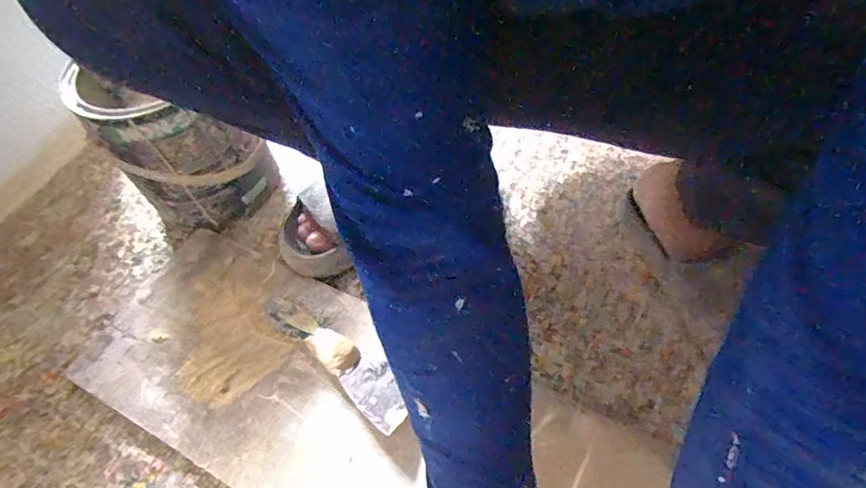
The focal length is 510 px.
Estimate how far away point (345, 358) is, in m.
0.489
